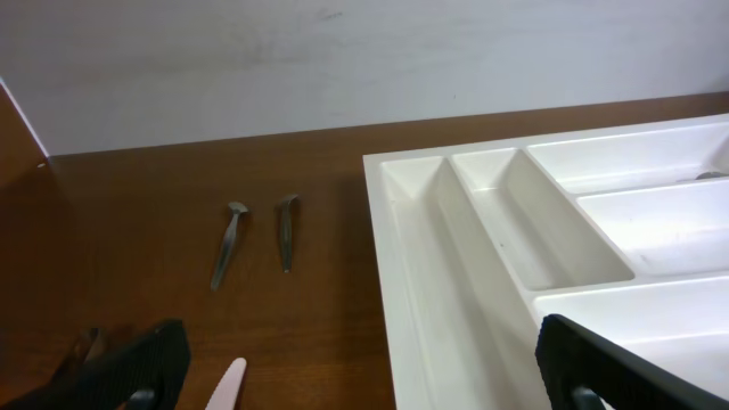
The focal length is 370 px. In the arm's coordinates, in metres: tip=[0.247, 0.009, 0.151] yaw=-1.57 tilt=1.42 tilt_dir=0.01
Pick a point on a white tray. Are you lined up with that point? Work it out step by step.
White tray: pixel (567, 223)
Spot straight below the gripper: below the picture
Offset right in the picture ≈ 0.167 m
Offset up in the picture ≈ 0.197 m
Picture right, in the arm's axes = (cos(yaw), sin(yaw)) = (cos(-1.57), sin(-1.57)) = (0.001, -1.000)
Picture up, in the arm's axes = (-sin(yaw), cos(yaw)) = (1.000, 0.001)
Move = offset right · picture right + offset up · picture up = 0.167 · (0.001, -1.000) + 0.197 · (1.000, 0.001) = (0.197, -0.167) m
Goal = tip + move = (0.247, 0.009) + (0.197, -0.167) = (0.444, -0.158) m
Length of the move = √(0.197² + (-0.167)²) = 0.258 m
Lined up (within 0.02 m)? 0.258 ≥ 0.02, so no
